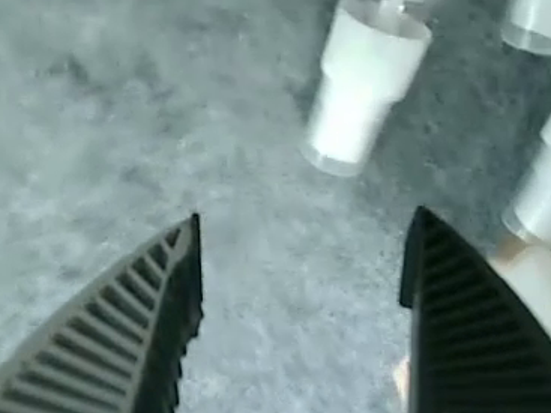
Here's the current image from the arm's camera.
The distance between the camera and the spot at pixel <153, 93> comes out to 0.174 m.
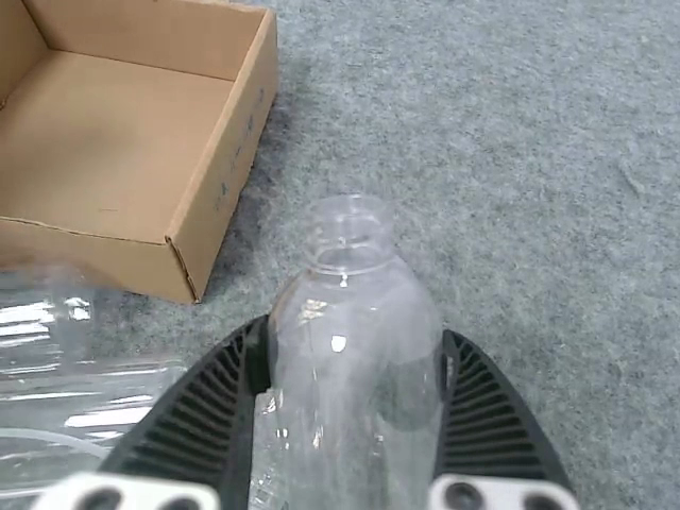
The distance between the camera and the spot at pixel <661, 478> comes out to 0.192 m.
